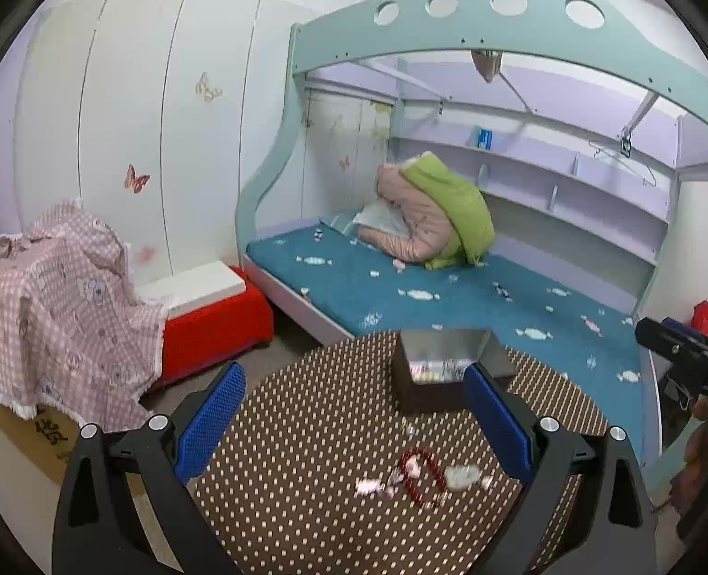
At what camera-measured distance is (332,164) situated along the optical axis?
160.1 centimetres

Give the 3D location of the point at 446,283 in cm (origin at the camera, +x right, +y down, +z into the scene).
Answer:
(42.0, -1.7, 123.0)

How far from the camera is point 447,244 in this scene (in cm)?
129.8

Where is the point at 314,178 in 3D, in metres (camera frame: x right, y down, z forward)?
(-0.232, -0.645, 1.559)

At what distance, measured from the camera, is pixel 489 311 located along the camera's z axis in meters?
1.053

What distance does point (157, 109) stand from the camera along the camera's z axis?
782mm

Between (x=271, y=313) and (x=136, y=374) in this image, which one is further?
(x=271, y=313)

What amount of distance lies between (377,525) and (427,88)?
179.6 centimetres

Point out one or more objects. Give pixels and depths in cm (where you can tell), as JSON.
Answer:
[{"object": "brown dotted cover", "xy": [308, 449], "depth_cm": 26.7}, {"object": "teal cover", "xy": [445, 289], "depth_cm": 118.3}, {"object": "red bead bracelet", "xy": [420, 477]}, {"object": "dark open box", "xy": [445, 376]}, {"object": "pink checked cloth", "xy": [61, 303]}]

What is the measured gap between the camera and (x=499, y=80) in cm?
117.3

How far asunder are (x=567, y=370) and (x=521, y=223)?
0.998 metres

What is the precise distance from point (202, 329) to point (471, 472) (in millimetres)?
1096

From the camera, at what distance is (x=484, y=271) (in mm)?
1378

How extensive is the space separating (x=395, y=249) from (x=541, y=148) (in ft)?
3.469

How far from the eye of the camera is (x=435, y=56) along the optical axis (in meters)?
1.366

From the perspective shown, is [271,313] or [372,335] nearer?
[372,335]

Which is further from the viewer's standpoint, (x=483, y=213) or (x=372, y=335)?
(x=483, y=213)

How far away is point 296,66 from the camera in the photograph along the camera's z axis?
1.060 m
